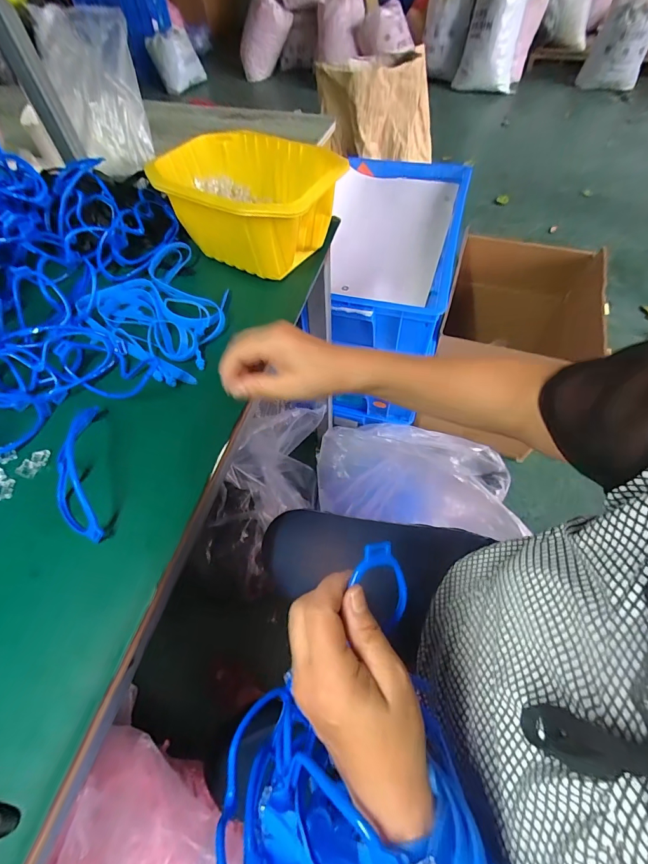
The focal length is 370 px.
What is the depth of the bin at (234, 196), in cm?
50.7
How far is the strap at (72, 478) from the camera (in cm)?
35.9
